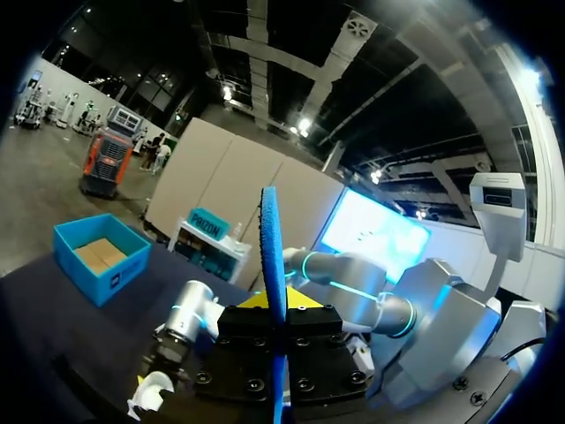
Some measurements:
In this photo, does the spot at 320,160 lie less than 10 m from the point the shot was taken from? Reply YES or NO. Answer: YES
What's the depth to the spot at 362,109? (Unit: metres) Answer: 3.82 m
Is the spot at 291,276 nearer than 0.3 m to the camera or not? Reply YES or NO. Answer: NO
